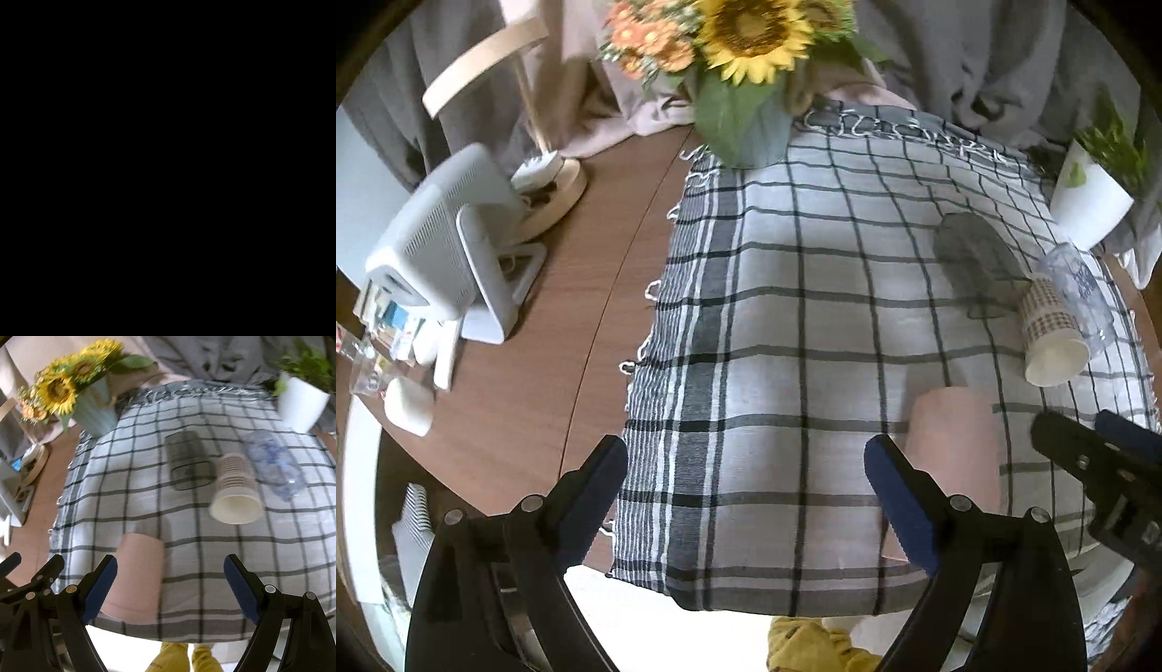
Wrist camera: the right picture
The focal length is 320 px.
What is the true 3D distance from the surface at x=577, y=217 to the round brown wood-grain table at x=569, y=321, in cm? 17.4 cm
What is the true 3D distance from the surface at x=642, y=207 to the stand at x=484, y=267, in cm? 19.8 cm
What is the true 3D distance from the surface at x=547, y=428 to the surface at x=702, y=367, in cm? 15.1 cm
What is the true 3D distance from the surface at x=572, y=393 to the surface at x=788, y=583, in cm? 22.7 cm
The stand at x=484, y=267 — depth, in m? 0.212 m
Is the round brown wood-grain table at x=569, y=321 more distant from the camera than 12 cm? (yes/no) yes
